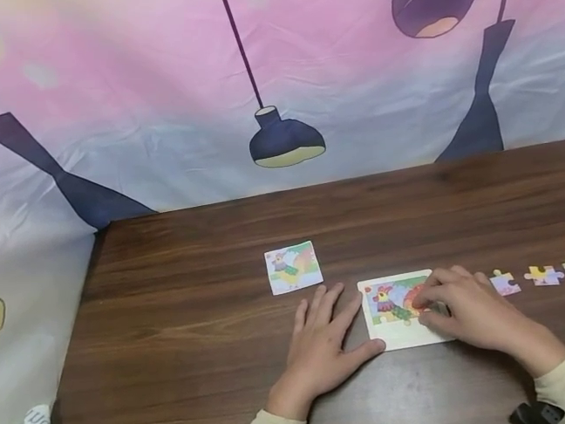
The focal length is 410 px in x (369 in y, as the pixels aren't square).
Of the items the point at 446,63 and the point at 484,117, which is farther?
the point at 484,117

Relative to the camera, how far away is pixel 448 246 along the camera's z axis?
1.962 feet

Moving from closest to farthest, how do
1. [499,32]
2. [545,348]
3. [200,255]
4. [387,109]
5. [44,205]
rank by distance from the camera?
[545,348]
[499,32]
[387,109]
[44,205]
[200,255]

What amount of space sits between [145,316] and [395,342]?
14.58 inches

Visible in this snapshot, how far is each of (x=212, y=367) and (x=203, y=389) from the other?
0.03 meters

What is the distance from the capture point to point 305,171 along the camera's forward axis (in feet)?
2.22

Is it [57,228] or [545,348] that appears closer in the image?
[545,348]

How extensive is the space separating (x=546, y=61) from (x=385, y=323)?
43.9cm

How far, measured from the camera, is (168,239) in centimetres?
73.1

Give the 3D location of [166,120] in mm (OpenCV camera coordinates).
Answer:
(-154, -136, 555)

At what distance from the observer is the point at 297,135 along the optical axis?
584 millimetres

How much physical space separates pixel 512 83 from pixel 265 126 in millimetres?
344

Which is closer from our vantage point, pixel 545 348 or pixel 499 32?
pixel 545 348

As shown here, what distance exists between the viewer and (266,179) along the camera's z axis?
698 millimetres

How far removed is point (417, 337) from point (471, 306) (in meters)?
0.11

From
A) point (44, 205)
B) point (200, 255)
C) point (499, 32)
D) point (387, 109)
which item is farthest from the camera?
point (200, 255)

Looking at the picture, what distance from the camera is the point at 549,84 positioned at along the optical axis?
1.777 feet

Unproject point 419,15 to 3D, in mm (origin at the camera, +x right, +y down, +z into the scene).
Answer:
(147, -234, 423)

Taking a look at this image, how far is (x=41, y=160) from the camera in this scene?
1.851 feet

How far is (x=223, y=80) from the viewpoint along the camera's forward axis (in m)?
0.49

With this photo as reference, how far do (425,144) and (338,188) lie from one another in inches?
6.54

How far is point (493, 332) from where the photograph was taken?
1.417 feet

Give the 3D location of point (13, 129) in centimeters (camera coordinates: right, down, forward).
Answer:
(-32.4, -11.1, 51.3)
